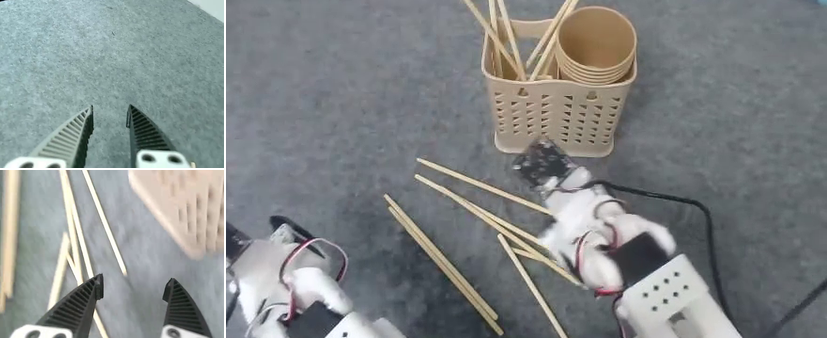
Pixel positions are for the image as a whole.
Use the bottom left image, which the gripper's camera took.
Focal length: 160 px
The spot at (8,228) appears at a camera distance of 18.5 centimeters.
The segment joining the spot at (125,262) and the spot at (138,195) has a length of 9.1 centimeters.
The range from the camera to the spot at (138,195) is 20.9 centimeters.
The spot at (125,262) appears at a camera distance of 20.1 centimeters.
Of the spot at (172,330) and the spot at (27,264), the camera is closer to the spot at (172,330).
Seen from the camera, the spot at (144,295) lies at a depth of 20.1 centimeters.
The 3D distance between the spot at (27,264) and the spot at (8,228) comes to 4.8 centimeters.
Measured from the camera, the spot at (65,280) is 18.9 centimeters away.
